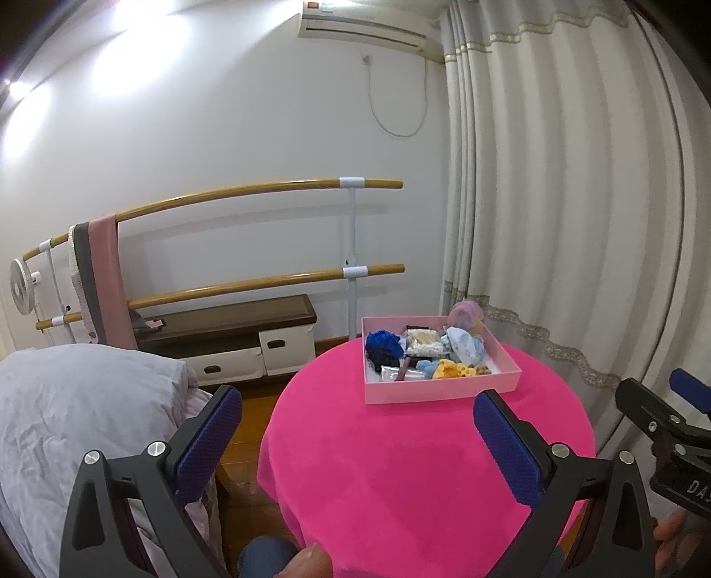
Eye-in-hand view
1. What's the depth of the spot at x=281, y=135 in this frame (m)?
1.37
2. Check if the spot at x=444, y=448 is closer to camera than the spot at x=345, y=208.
Yes
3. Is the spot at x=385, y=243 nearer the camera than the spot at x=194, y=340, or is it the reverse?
spot at x=194, y=340
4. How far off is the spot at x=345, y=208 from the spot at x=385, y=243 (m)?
0.38
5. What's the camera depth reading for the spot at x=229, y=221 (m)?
1.46
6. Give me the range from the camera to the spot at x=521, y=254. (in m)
1.34
